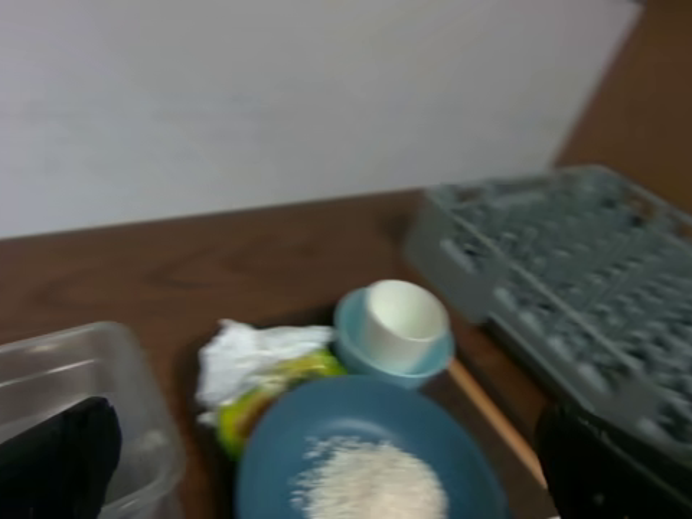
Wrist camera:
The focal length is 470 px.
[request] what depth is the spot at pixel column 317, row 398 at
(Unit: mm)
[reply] 401 millimetres
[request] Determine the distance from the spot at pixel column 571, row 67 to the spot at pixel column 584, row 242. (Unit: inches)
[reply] 14 inches
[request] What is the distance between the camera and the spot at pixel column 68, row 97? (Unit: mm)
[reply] 447 millimetres
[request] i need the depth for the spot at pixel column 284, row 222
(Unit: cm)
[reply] 66 centimetres
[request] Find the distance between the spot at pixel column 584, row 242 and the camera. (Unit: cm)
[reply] 76 centimetres
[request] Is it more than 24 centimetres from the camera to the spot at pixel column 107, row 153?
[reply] Yes
